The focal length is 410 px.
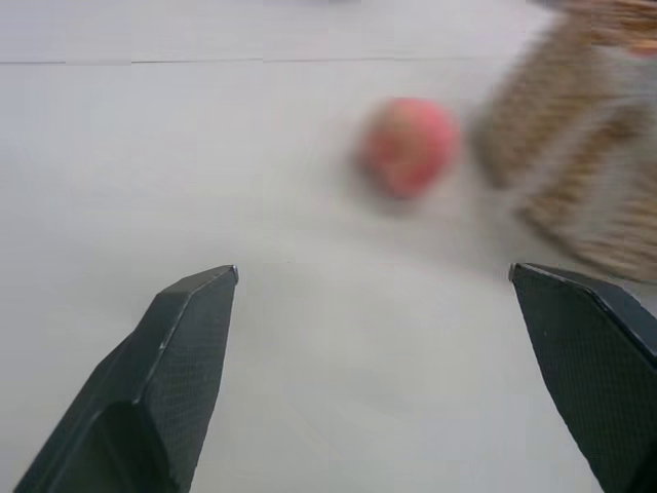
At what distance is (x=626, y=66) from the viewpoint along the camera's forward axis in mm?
222

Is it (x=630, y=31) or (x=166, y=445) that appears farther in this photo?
(x=630, y=31)

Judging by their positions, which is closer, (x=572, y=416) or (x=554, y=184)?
(x=572, y=416)

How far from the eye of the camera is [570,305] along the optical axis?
0.076 m

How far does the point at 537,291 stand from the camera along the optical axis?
3.51 inches

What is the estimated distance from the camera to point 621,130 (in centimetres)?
22.0

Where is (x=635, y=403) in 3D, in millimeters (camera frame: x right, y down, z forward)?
(47, 23, 60)

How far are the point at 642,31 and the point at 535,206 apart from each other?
0.120 m

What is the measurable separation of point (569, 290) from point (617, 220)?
19.8cm

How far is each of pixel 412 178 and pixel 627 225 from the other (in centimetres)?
12.6

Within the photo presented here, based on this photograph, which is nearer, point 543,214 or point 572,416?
point 572,416

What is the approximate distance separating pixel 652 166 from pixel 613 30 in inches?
3.88

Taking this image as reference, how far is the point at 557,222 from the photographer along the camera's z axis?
0.259 metres

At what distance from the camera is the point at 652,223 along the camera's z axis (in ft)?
0.728

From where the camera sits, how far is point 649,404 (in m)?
0.058

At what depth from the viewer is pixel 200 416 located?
0.074 meters

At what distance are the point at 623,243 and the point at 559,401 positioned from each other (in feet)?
0.677

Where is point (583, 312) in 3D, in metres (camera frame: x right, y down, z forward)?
(0.046, 0.011, 0.072)

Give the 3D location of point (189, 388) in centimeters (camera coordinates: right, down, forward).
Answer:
(-2.4, 2.4, 6.9)

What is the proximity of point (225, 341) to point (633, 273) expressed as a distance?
264 mm

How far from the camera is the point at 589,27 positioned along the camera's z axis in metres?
0.254
